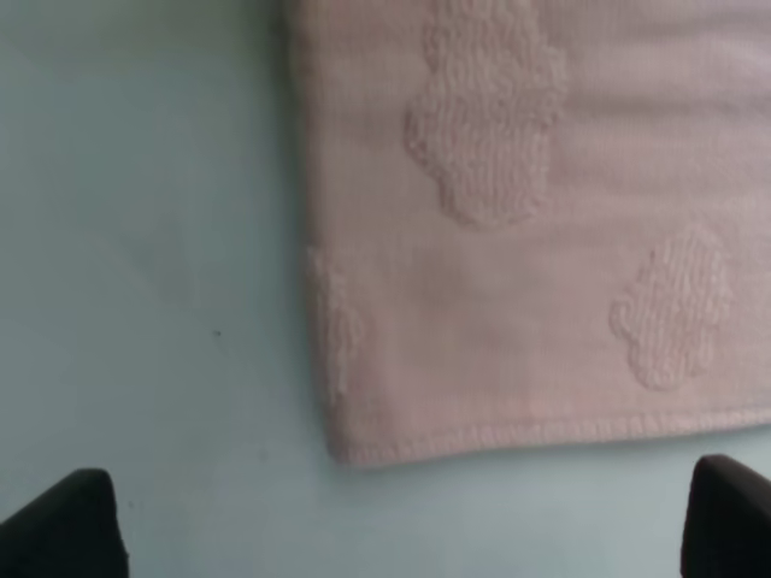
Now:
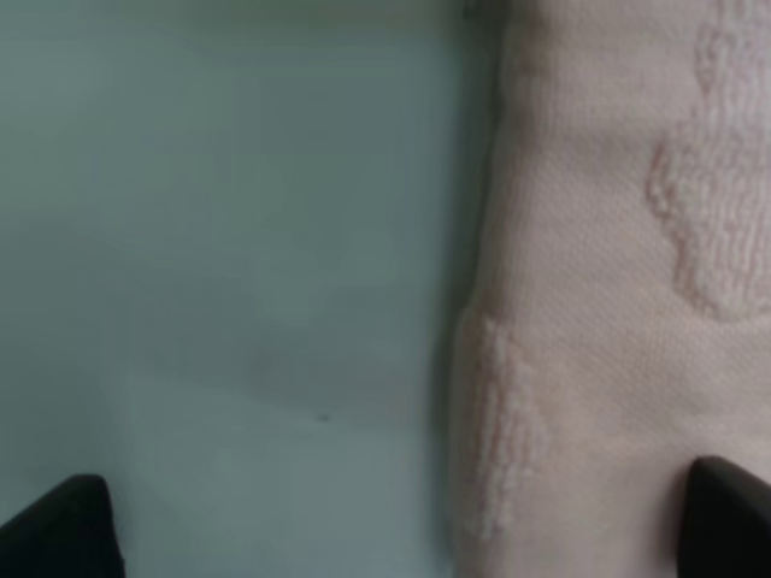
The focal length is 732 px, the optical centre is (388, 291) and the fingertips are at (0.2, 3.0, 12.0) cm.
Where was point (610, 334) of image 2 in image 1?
[400, 249]
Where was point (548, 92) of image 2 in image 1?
[315, 84]
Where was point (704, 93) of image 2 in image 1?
[432, 72]
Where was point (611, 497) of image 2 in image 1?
[421, 366]
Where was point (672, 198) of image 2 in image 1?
[426, 149]
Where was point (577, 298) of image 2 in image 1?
[370, 225]
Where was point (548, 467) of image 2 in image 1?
[368, 348]
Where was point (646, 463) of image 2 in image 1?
[444, 339]
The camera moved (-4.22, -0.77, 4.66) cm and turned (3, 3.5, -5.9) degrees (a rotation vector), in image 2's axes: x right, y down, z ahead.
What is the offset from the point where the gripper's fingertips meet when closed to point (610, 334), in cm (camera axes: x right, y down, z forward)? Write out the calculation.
In image 1: (400, 249)
Lens distortion: small
Corrected for the turn = (400, 249) rotated by (-3, -3.5, 5.9) degrees = (358, 286)
Disparity in x = 358 - 610 = -252 px
Pixels from centre = 358 - 388 = -30 px
Depth = (focal length * move right - pixels from centre * move ahead) / disparity = (732 * (-4.22) - (-30) * 4.66) / (-252) = (-3089.04 - (-139.8)) / (-252) = -2949.24 / (-252) = 11.7 cm
Right of the camera = (x - centre x) * depth / focal length = (610 - 388) * 11.7 / 732 = 3.5 cm
Down from the camera = (y - centre y) * depth / focal length = (334 - 291) * 11.7 / 732 = 0.7 cm
Offset = (right, down, depth) - fingertips = (3.5, 0.7, 11.7) - (0.2, 3.0, 12.0) = (3.3, -2.3, -0.3) cm
Between the fingers? no
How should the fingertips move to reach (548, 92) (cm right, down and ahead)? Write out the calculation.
In image 1: (315, 84)
Lens distortion: small
Corrected for the turn = (315, 84) rotated by (-3, -3.5, 5.9) degrees = (291, 115)
Disparity in x = 291 - 548 = -257 px
Pixels from centre = 291 - 388 = -97 px
Depth = (focal length * move right - pixels from centre * move ahead) / disparity = (732 * (-4.22) - (-97) * 4.66) / (-257) = (-3089.04 - (-452.02)) / (-257) = -2637.02 / (-257) = 10.3 cm
Right of the camera = (x - centre x) * depth / focal length = (548 - 388) * 10.3 / 732 = 2.3 cm
Down from the camera = (y - centre y) * depth / focal length = (92 - 291) * 10.3 / 732 = -2.8 cm
Offset = (right, down, depth) - fingertips = (2.3, -2.8, 10.3) - (0.2, 3.0, 12.0) = (2.1, -5.8, -1.7) cm
Between the fingers? no
